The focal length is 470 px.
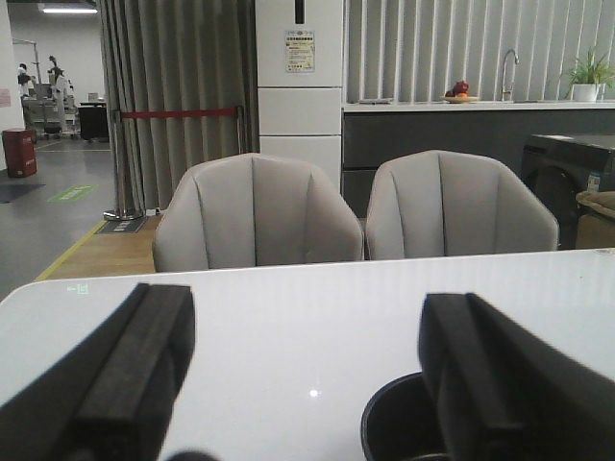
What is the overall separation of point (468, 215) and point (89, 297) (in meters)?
0.917

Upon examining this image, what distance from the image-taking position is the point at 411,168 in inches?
49.34

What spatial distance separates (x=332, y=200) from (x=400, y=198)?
19.1 cm

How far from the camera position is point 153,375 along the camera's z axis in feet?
0.272

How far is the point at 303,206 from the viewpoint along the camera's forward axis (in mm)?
1171

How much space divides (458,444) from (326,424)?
43.9cm

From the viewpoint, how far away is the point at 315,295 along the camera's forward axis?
2.564ft

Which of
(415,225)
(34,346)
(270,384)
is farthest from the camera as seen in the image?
(415,225)

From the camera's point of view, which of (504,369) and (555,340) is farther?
(555,340)

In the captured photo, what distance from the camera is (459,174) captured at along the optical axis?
126.0 cm

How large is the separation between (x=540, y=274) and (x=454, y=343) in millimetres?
872

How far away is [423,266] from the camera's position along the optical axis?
0.903m

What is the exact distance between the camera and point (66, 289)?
2.613ft

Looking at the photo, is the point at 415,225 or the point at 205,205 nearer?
the point at 205,205

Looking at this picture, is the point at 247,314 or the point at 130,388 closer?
the point at 130,388

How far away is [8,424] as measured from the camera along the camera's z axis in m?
0.067

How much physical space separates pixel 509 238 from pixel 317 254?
19.33 inches

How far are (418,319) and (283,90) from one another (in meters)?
2.708

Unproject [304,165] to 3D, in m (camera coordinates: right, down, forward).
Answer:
(-0.011, -0.112, 1.215)

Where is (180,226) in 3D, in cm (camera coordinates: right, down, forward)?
(-29.0, 3.9, 106.6)

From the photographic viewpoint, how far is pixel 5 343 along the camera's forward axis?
2.097 feet

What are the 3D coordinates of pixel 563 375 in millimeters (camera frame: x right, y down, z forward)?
(40, 26, 75)

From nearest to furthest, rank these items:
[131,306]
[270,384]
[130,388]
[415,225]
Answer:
[130,388] → [131,306] → [270,384] → [415,225]
